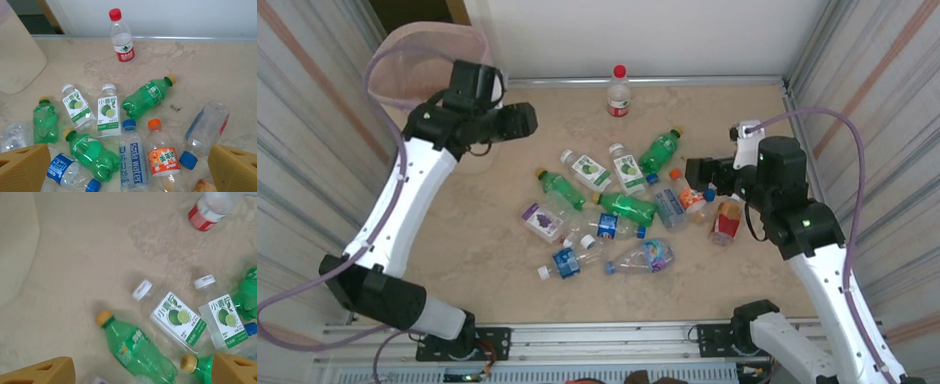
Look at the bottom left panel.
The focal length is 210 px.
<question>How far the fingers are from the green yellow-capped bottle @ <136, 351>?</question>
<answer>Approximately 239 mm.</answer>
